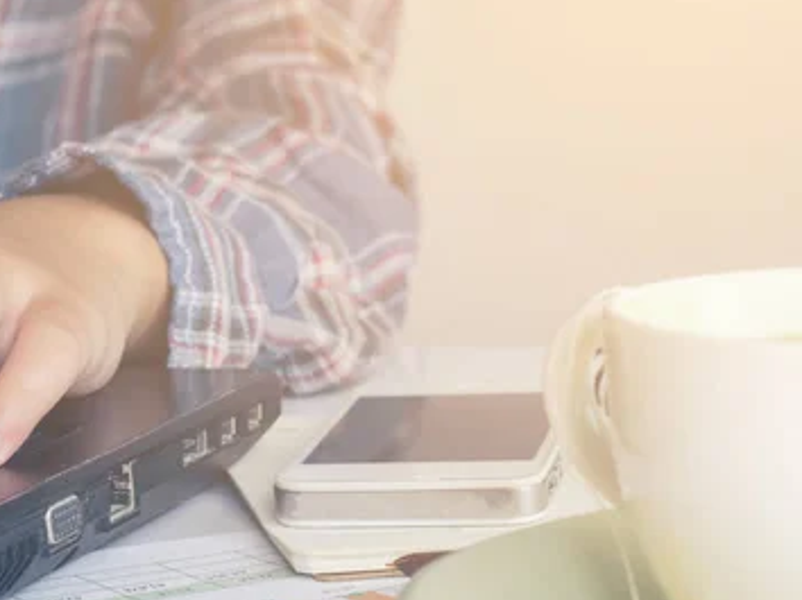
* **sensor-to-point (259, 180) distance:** 1176mm
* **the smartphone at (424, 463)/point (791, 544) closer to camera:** point (791, 544)
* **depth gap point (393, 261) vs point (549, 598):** 576mm
